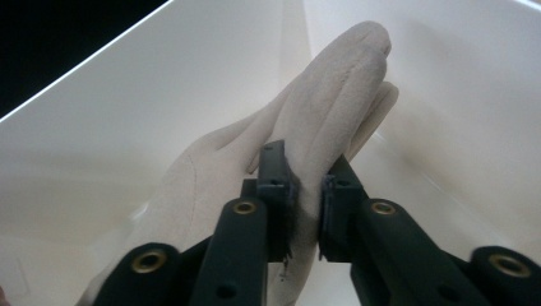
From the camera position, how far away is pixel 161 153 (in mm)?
226

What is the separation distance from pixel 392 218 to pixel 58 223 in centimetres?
24.5

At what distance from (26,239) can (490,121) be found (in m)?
0.308

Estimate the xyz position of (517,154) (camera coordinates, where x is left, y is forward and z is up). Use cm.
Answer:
(-12.2, 13.6, -0.1)

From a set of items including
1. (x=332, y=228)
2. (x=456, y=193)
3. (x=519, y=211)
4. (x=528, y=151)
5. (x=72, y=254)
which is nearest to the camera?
(x=332, y=228)

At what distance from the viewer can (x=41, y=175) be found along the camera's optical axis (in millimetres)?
179

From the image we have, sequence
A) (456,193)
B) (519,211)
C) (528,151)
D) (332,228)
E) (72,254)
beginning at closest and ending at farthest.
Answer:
(332,228), (528,151), (519,211), (456,193), (72,254)

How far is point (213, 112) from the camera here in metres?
0.232

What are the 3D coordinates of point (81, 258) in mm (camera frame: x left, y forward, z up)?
(161, 234, -90)

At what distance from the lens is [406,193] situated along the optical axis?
0.210 m

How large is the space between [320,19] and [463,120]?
11.8 cm

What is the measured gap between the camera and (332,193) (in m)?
0.078

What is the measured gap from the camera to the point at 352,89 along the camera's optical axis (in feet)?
0.272

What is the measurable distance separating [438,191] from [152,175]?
22.8 cm

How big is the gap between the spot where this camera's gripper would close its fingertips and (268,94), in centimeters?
15.9

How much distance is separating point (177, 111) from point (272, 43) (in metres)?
0.091

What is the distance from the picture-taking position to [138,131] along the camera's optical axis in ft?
0.658

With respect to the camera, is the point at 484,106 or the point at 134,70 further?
the point at 134,70

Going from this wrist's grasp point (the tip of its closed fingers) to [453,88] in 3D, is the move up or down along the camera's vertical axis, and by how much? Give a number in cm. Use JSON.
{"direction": "up", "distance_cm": 3.9}

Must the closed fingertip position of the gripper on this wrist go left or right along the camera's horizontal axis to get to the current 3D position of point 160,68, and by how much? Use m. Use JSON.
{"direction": "left", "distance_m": 0.080}

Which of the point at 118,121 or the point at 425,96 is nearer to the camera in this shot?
the point at 425,96

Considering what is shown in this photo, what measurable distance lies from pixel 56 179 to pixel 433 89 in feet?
0.801

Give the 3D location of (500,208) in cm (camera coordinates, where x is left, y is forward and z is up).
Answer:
(-14.2, 17.0, -3.4)

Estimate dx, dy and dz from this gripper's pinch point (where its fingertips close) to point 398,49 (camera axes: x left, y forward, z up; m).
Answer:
(-0.064, 0.043, 0.065)

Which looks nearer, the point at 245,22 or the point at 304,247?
the point at 304,247

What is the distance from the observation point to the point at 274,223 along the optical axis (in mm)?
82

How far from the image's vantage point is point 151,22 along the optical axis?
0.514ft
